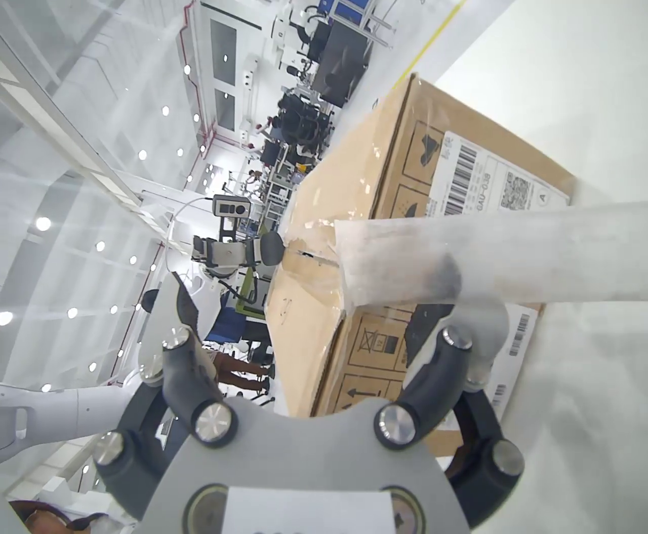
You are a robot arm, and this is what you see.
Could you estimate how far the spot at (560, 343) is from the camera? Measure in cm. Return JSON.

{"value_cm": 16}

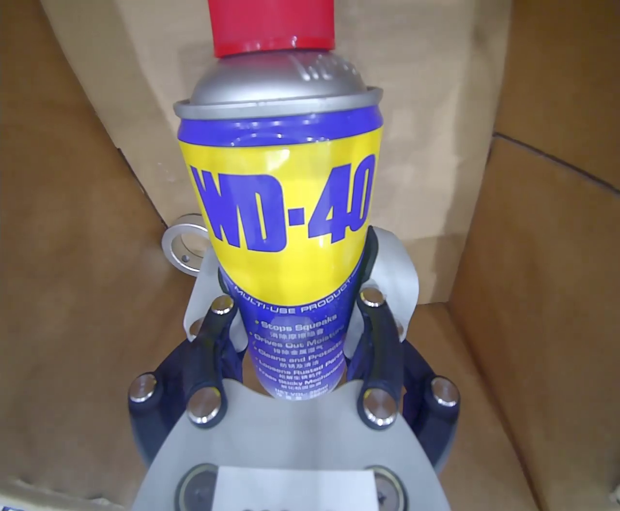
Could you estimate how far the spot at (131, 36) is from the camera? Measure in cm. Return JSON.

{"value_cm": 10}

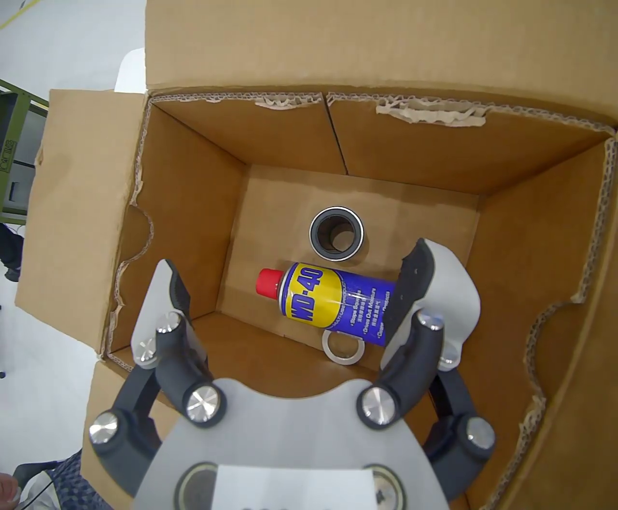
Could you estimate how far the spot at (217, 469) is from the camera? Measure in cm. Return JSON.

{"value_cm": 5}

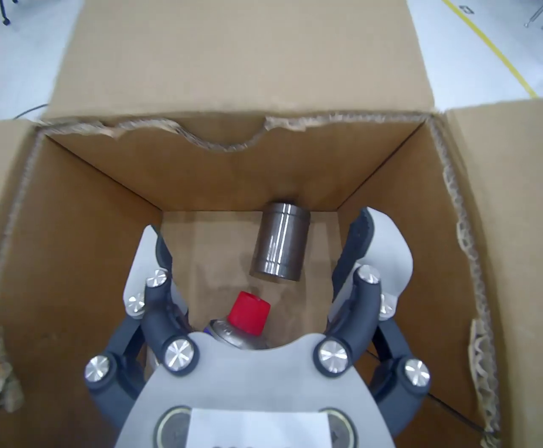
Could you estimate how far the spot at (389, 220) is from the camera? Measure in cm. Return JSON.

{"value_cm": 9}

